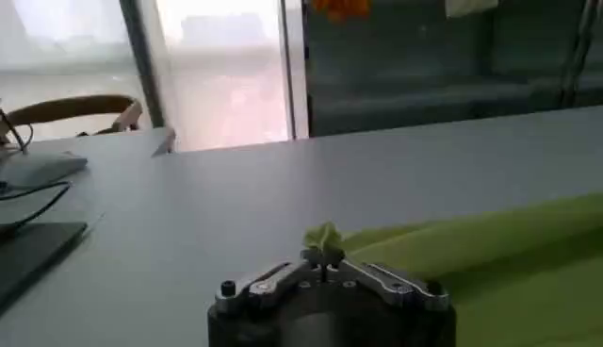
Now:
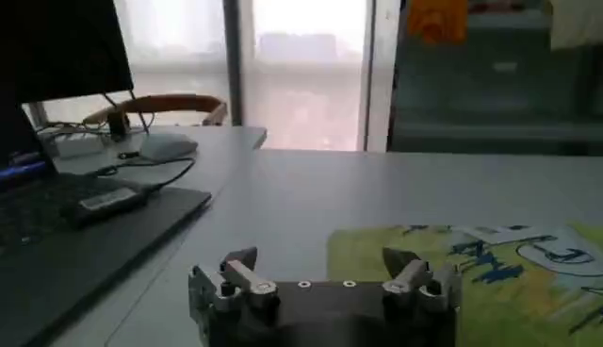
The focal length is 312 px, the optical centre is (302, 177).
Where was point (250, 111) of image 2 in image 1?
[170, 107]
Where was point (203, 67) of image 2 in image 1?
[106, 63]
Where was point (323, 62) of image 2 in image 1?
[239, 47]
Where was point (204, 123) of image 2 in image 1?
[114, 128]
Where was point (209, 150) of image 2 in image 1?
[101, 165]
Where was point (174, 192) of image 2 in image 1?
[37, 229]
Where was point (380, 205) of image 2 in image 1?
[278, 204]
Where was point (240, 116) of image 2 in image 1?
[160, 114]
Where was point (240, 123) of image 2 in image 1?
[161, 123]
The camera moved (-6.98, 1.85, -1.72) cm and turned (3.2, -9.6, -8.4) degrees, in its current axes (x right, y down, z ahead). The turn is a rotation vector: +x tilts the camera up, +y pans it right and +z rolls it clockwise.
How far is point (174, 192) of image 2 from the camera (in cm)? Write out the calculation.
Match in image 1: (37, 229)
Lens distortion: small
Without the rotation = (37, 229) rotated by (-3.2, 9.6, 8.4) degrees = (110, 208)
Parallax in x = 110 - 174 = -64 px
Pixels from centre = 110 - 302 = -192 px
Depth = (focal length × move right - pixels from centre × move ahead) / parallax = (312 × (-6.98) - (-192) × (-1.72)) / (-64) = (-2177.76 - 330.24) / (-64) = -2508 / (-64) = 39.2 cm
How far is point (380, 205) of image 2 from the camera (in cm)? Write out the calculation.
Match in image 1: (278, 204)
Lens distortion: small
Without the rotation = (278, 204) rotated by (-3.2, 9.6, 8.4) degrees = (325, 222)
Parallax in x = 325 - 380 = -55 px
Pixels from centre = 325 - 302 = 23 px
Depth = (focal length × move right - pixels from centre × move ahead) / parallax = (312 × (-6.98) - 23 × (-1.72)) / (-55) = (-2177.76 - (-39.56)) / (-55) = -2138.2 / (-55) = 38.9 cm
